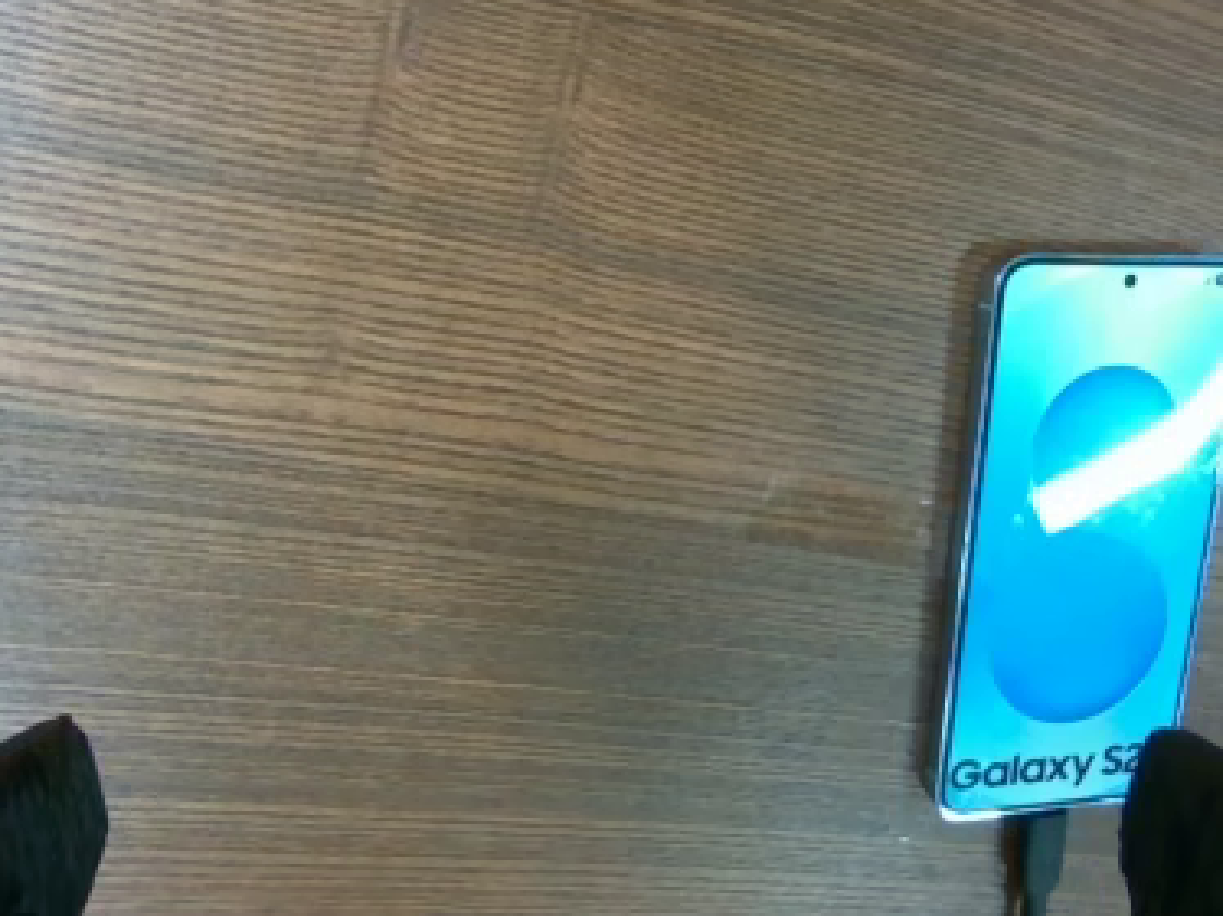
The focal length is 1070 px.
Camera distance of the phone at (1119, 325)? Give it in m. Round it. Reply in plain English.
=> The phone at (1119, 325) appears at a camera distance of 0.25 m.
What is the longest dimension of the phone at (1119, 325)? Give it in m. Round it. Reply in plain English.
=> The maximum extent of the phone at (1119, 325) is roughly 0.14 m.
